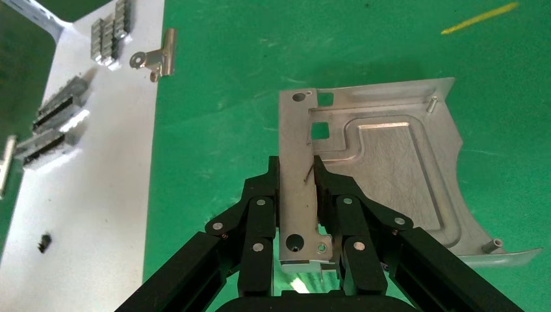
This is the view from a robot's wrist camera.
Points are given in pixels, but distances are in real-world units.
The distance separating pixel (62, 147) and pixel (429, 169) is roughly 633 mm.
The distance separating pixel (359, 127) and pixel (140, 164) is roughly 393 mm.
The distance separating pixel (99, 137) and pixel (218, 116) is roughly 377 mm.
